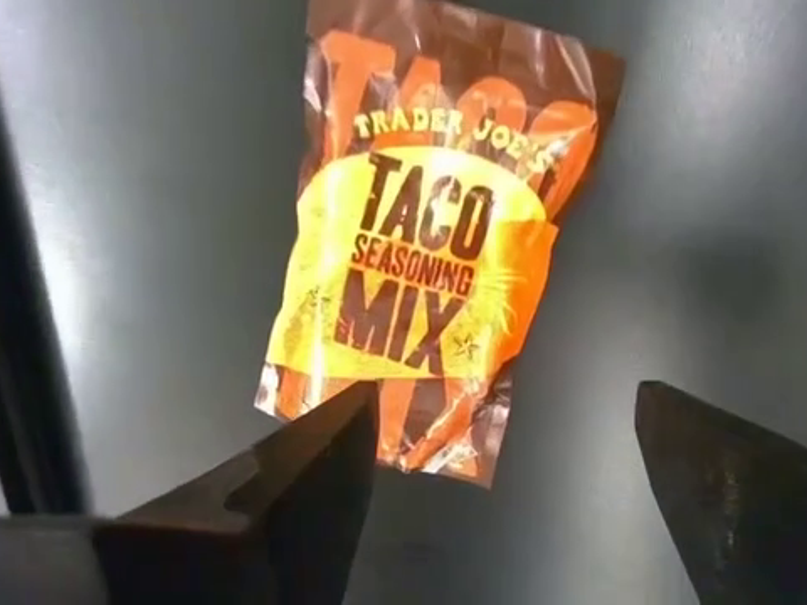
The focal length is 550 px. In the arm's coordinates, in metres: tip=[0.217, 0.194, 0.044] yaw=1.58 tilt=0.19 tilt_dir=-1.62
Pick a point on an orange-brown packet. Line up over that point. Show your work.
Orange-brown packet: at (461, 99)
Where the gripper would land: (527, 327)
Gap right in the picture ≈ -0.017 m
Gap up in the picture ≈ 0.058 m
Picture right, in the arm's axes = (cos(yaw), sin(yaw)) = (cos(1.58), sin(1.58)) = (-0.009, 1.000)
Picture up, in the arm's axes = (-sin(yaw), cos(yaw)) = (-1.000, -0.009)
Move = gap right · picture right + gap up · picture up = -0.017 · (-0.009, 1.000) + 0.058 · (-1.000, -0.009) = (-0.058, -0.018) m
Target = tip + move = (0.217, 0.194) + (-0.058, -0.018) = (0.159, 0.176) m
Length of the move = √((-0.058)² + (-0.018)²) = 0.061 m
Lined up already (within 0.02 m)? 0.061 ≥ 0.02, so no
